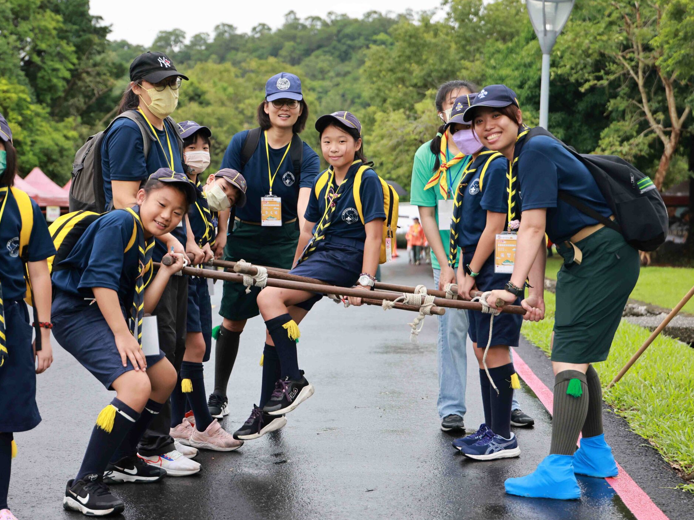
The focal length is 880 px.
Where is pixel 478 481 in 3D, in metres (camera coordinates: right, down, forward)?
(0.71, 1.21, 4.88)

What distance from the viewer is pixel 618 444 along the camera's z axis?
5.69m

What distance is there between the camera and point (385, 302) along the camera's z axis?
4.67 metres

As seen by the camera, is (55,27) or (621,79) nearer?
(621,79)

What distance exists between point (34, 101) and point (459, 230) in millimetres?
46488

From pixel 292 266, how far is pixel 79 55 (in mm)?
52445

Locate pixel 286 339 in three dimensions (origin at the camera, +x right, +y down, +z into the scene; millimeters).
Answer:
(-358, 474, 5243)

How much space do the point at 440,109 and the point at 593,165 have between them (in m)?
1.75

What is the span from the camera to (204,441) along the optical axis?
549 centimetres

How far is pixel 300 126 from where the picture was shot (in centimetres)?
604

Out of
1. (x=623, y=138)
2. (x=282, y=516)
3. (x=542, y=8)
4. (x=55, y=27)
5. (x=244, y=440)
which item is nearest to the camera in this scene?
(x=282, y=516)

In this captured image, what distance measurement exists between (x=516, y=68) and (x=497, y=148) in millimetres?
30746

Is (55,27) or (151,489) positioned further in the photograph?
(55,27)

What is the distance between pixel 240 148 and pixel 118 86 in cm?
5958

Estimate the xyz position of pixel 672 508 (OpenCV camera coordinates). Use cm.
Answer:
(158, 121, 441)

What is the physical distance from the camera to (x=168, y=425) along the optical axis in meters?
4.98

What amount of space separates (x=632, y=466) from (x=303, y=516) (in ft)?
6.79

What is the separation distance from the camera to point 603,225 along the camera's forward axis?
4.59 m

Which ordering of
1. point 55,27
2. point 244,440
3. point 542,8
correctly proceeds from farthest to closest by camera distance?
point 55,27, point 542,8, point 244,440

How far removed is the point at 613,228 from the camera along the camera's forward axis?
4.58m

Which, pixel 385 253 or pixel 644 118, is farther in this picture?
pixel 644 118

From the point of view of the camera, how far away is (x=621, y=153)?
2875cm

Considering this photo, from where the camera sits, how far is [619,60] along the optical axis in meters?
29.1
